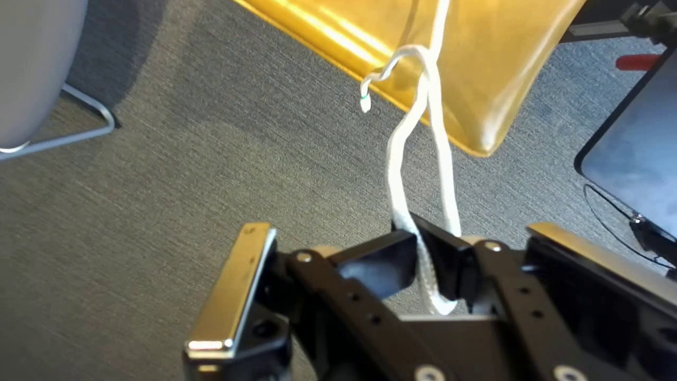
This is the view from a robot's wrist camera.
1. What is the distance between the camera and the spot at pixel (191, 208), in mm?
1383 millimeters.
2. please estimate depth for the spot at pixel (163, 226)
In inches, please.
55.4 inches.
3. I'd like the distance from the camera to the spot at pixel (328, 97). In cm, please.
125.1 centimeters.
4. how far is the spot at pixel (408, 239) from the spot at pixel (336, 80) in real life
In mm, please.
1157 millimeters.
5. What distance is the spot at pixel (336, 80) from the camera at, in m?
1.233 meters.
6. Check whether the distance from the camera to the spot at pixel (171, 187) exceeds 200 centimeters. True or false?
False.
